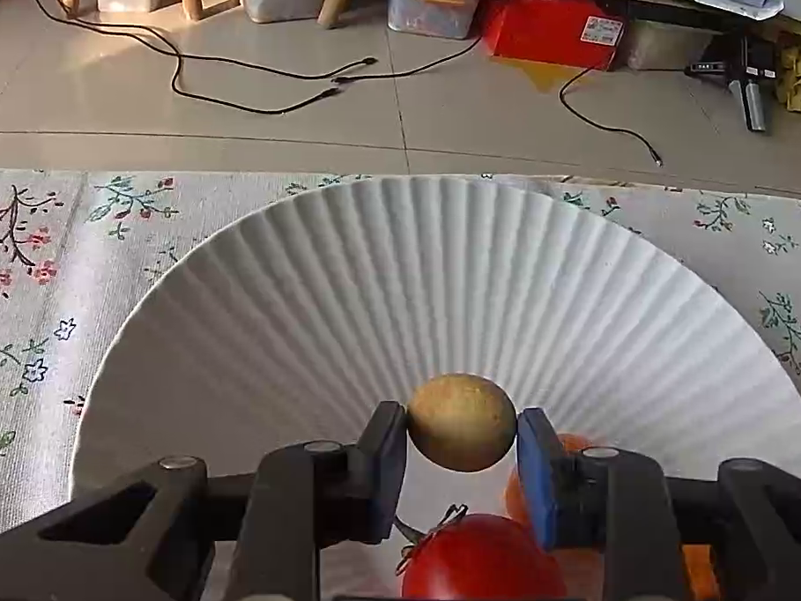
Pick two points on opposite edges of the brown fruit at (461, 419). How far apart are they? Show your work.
True size ≈ 2.3 cm
Edges: (461, 373), (461, 472)
Apparent size = 472 − 373 = 99 px
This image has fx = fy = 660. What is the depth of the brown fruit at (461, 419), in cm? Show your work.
Distance = focal length × true size / apparent size = 660 × 2.3 / 99 = 15.3 cm
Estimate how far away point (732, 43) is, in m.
1.13
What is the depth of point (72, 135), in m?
0.73
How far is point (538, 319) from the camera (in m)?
0.21
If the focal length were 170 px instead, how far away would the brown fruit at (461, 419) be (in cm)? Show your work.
Distance = focal length × true size / apparent size = 170 × 2.3 / 99 = 3.9 cm
